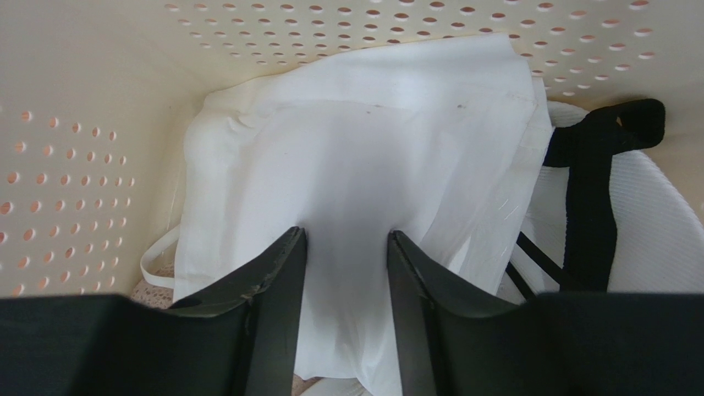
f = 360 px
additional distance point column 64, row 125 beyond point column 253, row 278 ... 1 in
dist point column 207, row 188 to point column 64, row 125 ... 3 in
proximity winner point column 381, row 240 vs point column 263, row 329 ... point column 263, row 329
